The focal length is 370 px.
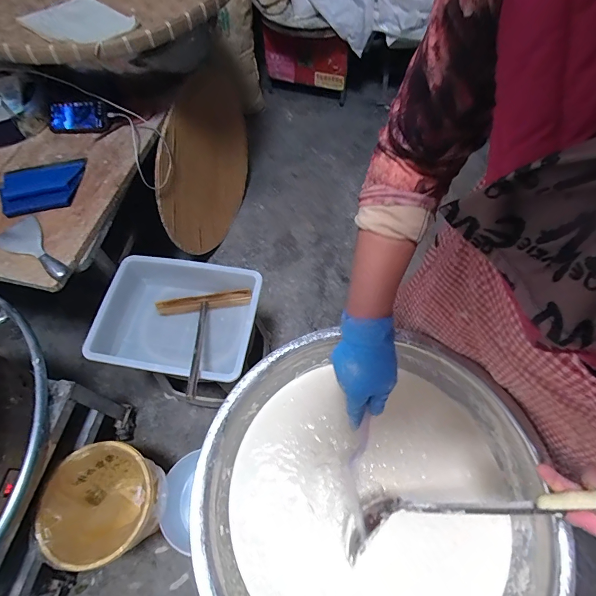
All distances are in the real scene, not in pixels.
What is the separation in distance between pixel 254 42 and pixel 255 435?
1.619 meters

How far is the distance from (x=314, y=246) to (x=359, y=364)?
3.554ft

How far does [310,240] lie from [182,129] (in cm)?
62.9

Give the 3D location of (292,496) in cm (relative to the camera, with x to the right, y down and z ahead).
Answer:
(-1.0, 34.6, 64.2)

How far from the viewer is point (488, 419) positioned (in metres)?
0.657

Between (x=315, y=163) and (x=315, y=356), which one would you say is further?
(x=315, y=163)

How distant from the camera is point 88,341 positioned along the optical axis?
81.8cm

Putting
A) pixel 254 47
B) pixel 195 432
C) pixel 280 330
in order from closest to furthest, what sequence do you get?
1. pixel 195 432
2. pixel 280 330
3. pixel 254 47

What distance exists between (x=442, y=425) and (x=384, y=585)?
0.914ft

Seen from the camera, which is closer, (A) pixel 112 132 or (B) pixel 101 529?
(B) pixel 101 529

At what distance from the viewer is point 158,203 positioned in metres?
1.052

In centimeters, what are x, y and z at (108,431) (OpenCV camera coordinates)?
(-55.0, 39.0, 107.4)

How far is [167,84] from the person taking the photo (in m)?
1.138

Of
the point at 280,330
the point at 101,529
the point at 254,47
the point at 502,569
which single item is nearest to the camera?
the point at 502,569

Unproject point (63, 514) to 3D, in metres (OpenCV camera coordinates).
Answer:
(-0.525, 0.486, 0.827)

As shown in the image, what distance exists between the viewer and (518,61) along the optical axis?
0.185m

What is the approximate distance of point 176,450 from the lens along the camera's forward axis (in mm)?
1119

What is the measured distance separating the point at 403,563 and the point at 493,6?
71.4 centimetres

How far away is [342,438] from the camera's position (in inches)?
27.12

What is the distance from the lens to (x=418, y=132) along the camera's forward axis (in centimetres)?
33.7

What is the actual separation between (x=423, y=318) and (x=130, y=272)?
69.3cm

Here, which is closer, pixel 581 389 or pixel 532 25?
pixel 532 25

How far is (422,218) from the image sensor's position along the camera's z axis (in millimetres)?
403
